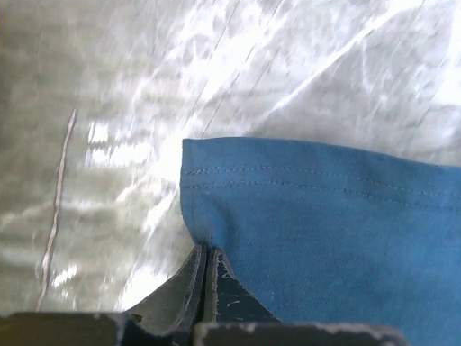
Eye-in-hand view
**Question:** Can you tell how far the cloth near (332, 232) is from the camera? Give it in centimeters. Answer in a sentence.
**Answer:** It's roughly 15 cm from the lens.

**Question:** How far must I translate sideways so my jaws align with the cloth near (332, 232)? Give it in centimeters. Tell me briefly.
**Answer:** 5 cm to the right, more or less.

